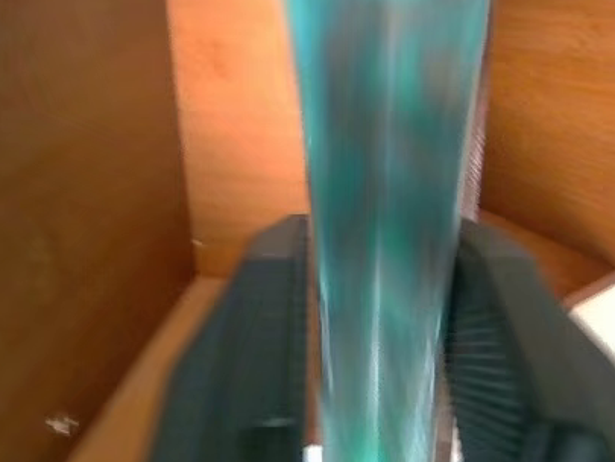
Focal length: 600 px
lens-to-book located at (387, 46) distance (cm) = 6
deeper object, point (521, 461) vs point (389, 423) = point (389, 423)
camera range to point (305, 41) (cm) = 6
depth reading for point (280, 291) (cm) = 7
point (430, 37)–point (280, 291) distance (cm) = 3
